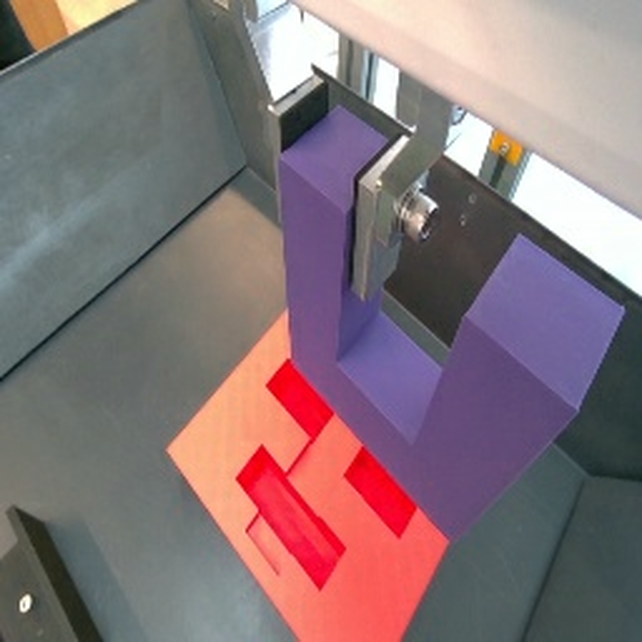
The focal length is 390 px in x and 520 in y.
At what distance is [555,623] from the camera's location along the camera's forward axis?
0.338 meters

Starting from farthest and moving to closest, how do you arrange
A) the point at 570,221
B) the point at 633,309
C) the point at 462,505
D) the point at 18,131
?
the point at 18,131, the point at 570,221, the point at 633,309, the point at 462,505

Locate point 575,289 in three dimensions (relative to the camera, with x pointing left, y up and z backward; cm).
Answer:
(-7.2, 0.6, -10.7)

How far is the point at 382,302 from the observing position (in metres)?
0.501

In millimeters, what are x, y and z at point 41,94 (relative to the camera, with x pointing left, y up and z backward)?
(326, 204, -464)

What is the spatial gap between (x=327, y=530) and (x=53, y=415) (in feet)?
1.046

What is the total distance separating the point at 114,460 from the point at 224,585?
156 mm

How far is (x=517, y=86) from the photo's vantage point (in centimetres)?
6.4

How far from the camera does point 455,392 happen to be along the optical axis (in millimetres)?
123

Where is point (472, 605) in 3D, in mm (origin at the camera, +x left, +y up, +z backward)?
(-148, -199, -360)

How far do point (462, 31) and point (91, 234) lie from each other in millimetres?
528

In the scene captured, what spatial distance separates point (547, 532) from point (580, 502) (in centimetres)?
4.1

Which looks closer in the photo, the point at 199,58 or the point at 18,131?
the point at 18,131

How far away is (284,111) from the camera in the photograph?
0.127 meters

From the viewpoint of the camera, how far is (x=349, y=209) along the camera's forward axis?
0.394 feet

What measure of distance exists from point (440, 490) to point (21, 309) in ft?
1.631

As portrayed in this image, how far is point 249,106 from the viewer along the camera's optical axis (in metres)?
0.552

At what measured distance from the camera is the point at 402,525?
0.373 meters

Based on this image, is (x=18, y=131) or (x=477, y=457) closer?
(x=477, y=457)

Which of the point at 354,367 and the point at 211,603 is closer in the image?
the point at 354,367

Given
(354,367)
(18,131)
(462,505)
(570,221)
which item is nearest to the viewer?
(462,505)

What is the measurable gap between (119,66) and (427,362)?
52.5cm

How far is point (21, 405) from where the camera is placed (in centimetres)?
43.8
